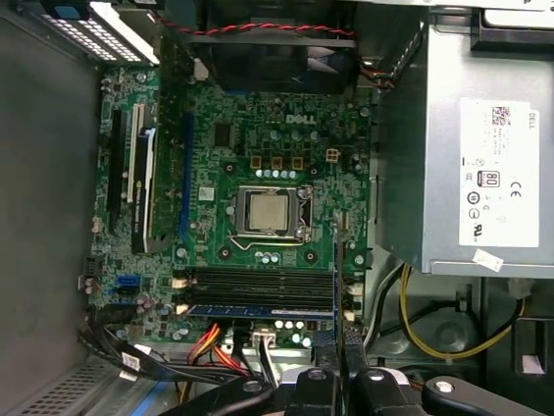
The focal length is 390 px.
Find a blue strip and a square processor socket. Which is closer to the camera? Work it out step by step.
Blue strip: pixel (151, 398), depth ~ 27.9 cm
Square processor socket: pixel (269, 212), depth ~ 33.9 cm
Compare the depths: 27.9 < 33.9
Answer: blue strip
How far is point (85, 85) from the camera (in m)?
0.330
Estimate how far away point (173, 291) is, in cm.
34.0
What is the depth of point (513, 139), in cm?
20.7
